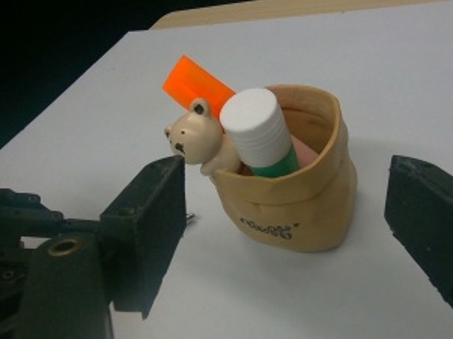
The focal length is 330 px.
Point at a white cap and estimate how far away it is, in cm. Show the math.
Location: (252, 116)
Edges: (239, 92), (274, 162)
Apparent span = √((274 − 239)² + (162 − 92)²) = 78 px
True span ≈ 3.4 cm
Distance from the camera = focal length × true span ÷ apparent span = 330 × 3.4 ÷ 78 = 14.4 cm
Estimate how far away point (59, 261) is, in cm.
6.0
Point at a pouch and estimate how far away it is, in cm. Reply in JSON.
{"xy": [289, 210], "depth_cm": 15.9}
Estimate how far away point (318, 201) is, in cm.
15.8
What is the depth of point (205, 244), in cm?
22.9
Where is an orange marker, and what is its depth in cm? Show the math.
Location: (191, 83)
Edges: (185, 107), (210, 74)
Apparent span = √((210 − 185)² + (107 − 74)²) = 41 px
True span ≈ 2.2 cm
Distance from the camera = focal length × true span ÷ apparent span = 330 × 2.2 ÷ 41 = 17.7 cm
